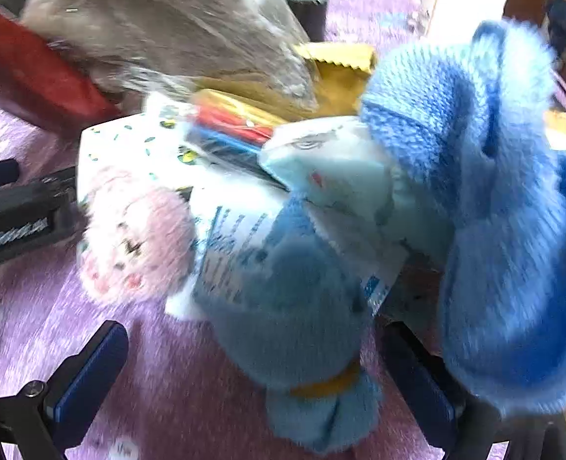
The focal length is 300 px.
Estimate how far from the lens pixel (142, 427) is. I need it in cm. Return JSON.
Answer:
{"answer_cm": 8.0}
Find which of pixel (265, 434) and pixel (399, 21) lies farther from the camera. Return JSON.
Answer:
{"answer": "pixel (399, 21)"}
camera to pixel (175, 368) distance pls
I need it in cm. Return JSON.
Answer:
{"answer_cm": 9.2}
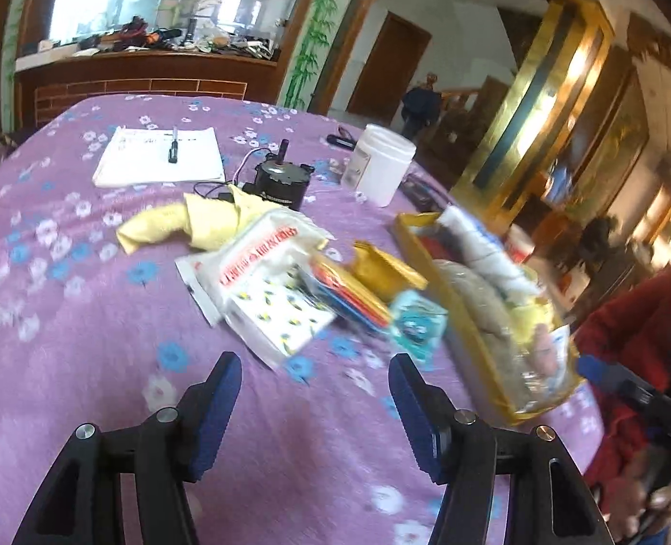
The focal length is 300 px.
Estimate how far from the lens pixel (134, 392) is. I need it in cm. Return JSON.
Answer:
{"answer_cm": 14.6}
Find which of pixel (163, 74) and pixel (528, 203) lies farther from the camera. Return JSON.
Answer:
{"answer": "pixel (528, 203)"}
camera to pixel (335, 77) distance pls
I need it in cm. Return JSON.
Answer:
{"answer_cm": 116.1}
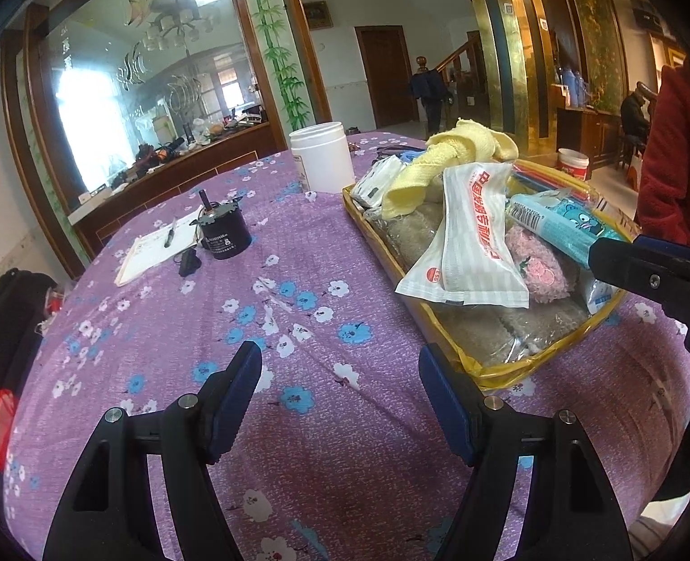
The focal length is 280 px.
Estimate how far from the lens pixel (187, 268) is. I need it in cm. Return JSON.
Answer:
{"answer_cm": 32.0}
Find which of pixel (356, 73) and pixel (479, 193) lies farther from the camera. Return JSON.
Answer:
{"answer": "pixel (356, 73)"}
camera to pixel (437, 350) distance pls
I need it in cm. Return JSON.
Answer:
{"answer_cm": 10.6}
